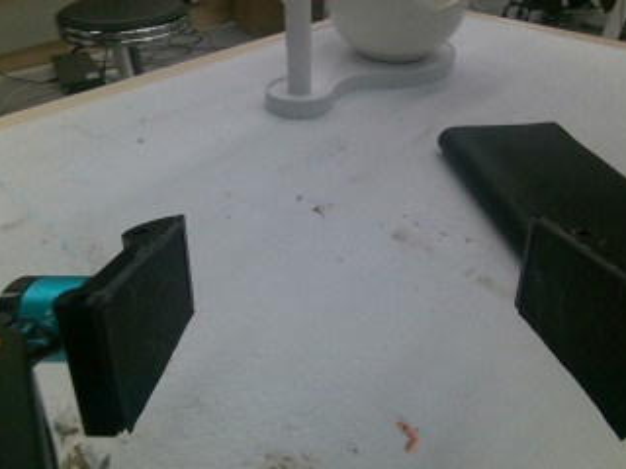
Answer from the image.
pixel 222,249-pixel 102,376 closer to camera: Pixel 102,376.
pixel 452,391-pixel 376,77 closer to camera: Pixel 452,391.
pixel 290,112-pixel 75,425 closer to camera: Pixel 75,425.
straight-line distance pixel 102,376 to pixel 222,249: 16.7 cm.
